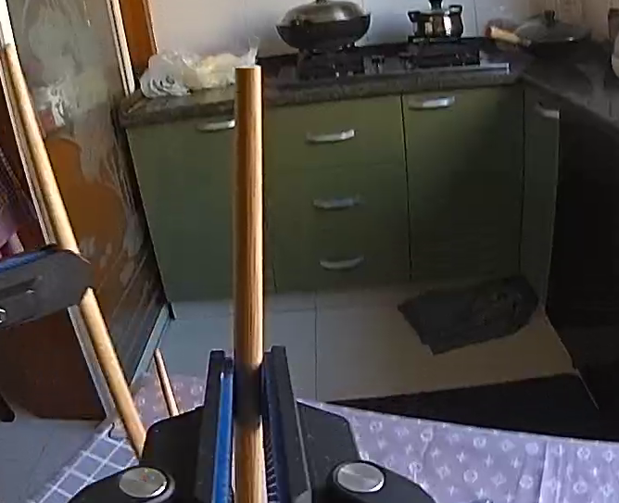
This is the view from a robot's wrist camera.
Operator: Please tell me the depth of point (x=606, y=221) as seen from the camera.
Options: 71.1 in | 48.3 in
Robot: 48.3 in
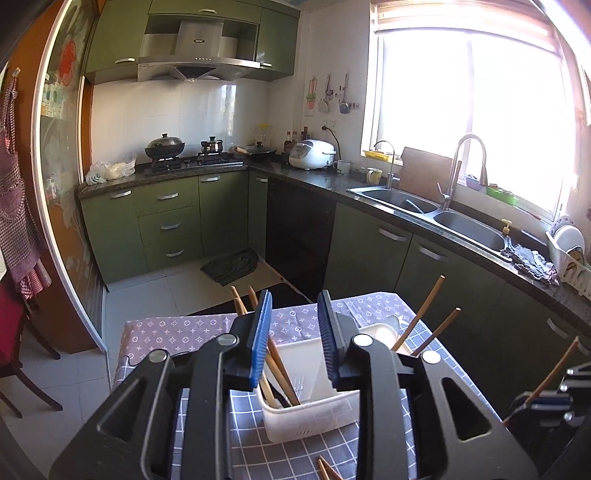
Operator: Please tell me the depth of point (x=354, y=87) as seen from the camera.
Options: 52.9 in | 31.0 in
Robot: 52.9 in
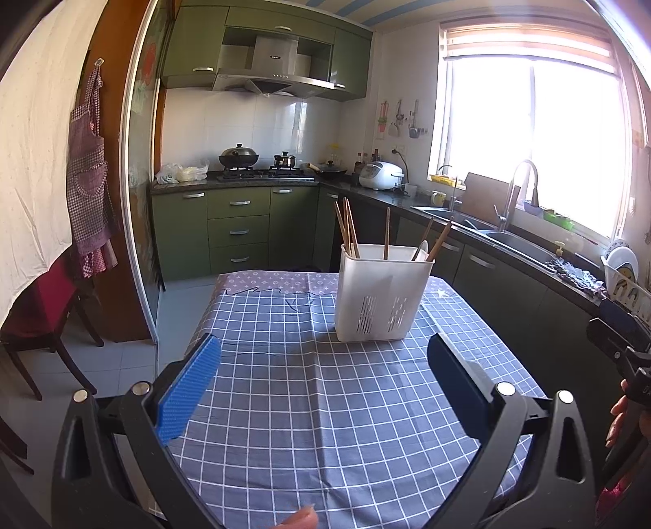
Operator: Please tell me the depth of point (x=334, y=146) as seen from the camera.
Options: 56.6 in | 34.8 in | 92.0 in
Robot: 92.0 in
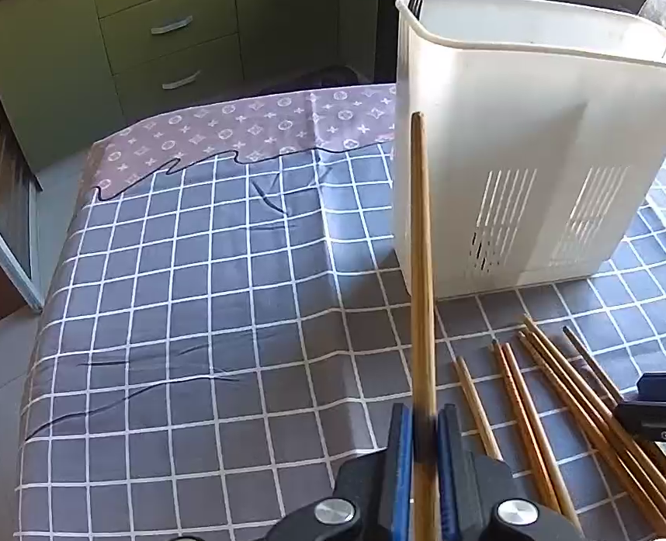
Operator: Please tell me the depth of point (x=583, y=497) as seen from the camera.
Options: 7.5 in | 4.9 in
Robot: 7.5 in
